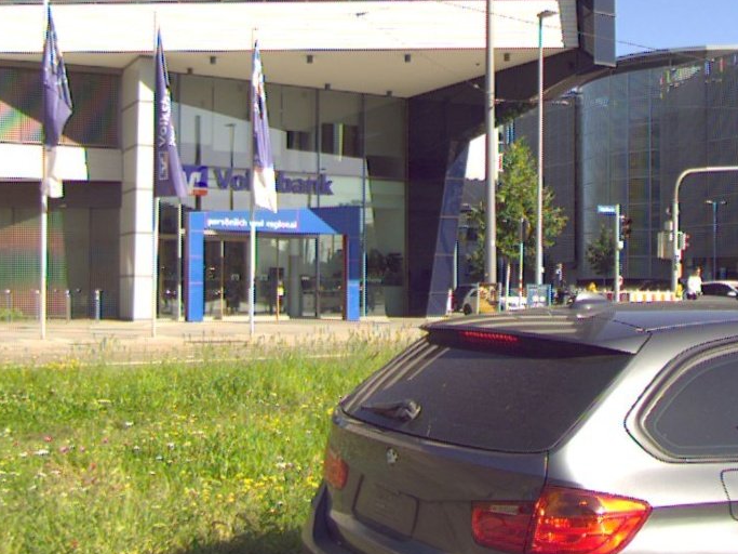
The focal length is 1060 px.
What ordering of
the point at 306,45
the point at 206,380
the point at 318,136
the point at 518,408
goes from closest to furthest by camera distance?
1. the point at 518,408
2. the point at 206,380
3. the point at 306,45
4. the point at 318,136

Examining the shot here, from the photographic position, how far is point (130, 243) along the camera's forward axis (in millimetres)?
34617

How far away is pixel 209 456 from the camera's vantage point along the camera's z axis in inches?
272

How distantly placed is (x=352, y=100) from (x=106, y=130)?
9731 millimetres

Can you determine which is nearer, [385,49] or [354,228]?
[385,49]

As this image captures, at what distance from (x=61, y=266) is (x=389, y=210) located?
12833 mm

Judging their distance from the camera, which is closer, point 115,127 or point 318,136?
point 115,127

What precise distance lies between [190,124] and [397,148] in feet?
27.7

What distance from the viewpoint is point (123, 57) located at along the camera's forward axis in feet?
117

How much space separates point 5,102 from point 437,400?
34.9m

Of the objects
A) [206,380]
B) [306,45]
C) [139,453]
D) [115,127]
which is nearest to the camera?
[139,453]

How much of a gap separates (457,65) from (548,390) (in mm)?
34407

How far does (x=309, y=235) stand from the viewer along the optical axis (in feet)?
148

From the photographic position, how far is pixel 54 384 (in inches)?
416

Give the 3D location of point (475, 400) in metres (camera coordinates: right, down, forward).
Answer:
(0.32, 0.35, 3.12)

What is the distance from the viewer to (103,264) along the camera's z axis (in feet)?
120

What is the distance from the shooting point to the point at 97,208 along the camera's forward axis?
3674 cm

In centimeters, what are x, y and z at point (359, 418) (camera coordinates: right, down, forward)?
(-3, 43, 335)

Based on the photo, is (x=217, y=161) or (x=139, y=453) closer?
(x=139, y=453)

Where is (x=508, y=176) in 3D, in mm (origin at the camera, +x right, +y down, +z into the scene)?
(5756, -3982, 43928)

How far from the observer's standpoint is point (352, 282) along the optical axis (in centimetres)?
3777

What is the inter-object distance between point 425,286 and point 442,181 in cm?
393

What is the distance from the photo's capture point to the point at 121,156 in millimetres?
36136
